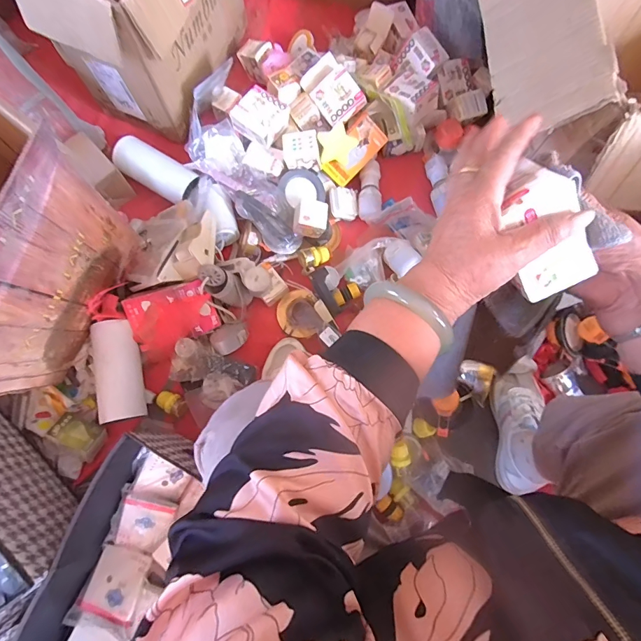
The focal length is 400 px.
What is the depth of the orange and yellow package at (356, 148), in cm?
82.1
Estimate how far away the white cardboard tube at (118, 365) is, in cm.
71.9
